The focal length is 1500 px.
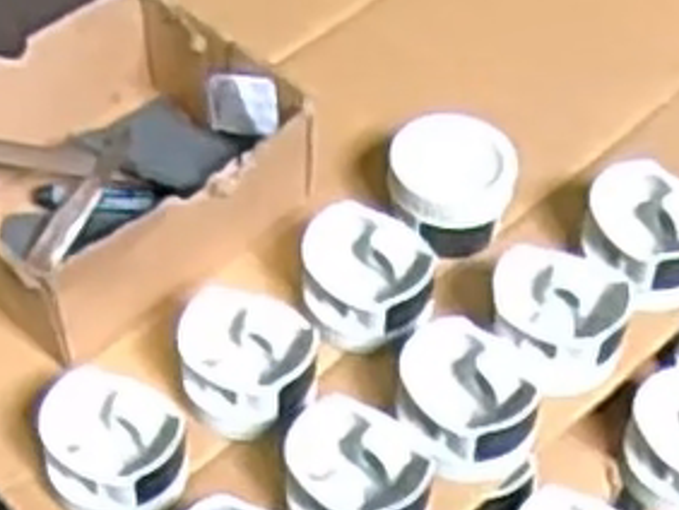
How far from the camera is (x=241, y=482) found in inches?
32.03

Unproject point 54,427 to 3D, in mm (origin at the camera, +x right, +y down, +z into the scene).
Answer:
(-152, 91, 787)

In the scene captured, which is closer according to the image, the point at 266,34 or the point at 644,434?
the point at 644,434

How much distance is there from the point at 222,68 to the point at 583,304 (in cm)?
25.7

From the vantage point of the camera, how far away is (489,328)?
0.853m

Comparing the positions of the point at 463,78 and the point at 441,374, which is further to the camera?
the point at 463,78

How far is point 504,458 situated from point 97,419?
0.221 meters

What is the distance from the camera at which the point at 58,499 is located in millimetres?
786

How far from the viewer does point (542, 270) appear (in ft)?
2.851

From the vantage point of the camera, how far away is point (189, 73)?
97.3 centimetres

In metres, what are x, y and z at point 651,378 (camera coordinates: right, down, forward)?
(0.185, 0.074, 0.913)

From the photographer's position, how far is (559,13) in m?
1.051

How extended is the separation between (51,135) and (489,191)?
270 millimetres

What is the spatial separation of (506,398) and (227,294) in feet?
0.548

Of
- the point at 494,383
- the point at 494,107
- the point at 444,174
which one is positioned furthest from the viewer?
the point at 494,107

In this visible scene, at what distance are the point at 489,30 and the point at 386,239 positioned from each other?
22.8 centimetres

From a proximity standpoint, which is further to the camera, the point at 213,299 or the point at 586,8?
the point at 586,8

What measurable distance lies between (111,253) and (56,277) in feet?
0.126

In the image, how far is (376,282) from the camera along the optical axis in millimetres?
869

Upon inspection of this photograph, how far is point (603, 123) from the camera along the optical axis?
39.05 inches

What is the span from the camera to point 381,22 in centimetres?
104.1

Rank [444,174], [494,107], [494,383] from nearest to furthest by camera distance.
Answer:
[494,383] → [444,174] → [494,107]

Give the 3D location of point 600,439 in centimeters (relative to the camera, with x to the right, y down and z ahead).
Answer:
(15.1, 10.7, 88.6)
